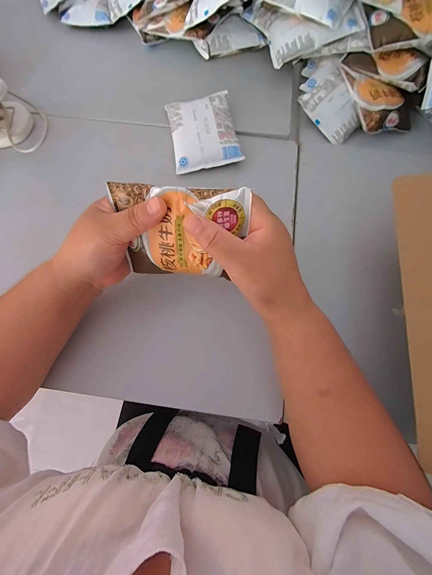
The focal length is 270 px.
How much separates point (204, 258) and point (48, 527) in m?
0.225

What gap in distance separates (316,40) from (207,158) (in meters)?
0.239

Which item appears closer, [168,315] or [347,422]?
[347,422]

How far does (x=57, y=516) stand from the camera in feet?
0.598

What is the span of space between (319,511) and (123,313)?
27.4 cm

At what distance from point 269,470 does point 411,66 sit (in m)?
0.569

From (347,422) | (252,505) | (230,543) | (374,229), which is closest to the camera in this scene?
(230,543)

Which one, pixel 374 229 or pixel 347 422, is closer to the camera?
pixel 347 422

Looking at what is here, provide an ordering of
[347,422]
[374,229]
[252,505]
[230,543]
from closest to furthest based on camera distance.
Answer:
1. [230,543]
2. [252,505]
3. [347,422]
4. [374,229]

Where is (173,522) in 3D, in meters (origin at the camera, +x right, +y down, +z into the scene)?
(-0.028, 0.156, 0.178)

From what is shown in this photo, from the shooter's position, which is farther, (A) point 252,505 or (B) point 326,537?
(A) point 252,505

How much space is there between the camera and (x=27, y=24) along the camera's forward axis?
0.514m

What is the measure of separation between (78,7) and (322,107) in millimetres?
496

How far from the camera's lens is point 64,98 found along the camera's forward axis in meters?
0.477

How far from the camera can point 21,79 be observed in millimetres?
463

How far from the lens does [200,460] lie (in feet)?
0.988

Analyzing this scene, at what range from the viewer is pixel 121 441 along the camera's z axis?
14.55 inches

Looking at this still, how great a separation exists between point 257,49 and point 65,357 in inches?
22.55

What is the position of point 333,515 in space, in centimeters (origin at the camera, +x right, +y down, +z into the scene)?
(8.1, 15.7, 18.4)

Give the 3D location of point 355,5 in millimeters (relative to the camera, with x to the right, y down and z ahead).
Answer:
(199, -402, 383)

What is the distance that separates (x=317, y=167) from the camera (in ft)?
1.306

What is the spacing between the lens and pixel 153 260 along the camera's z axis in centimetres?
26.8

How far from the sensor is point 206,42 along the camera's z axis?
1.487 feet
